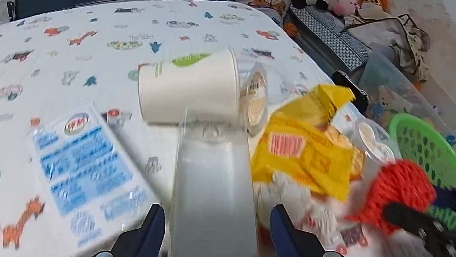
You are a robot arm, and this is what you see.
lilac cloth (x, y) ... lilac cloth not visible
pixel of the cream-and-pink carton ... cream-and-pink carton not found
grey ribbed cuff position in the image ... not in frame
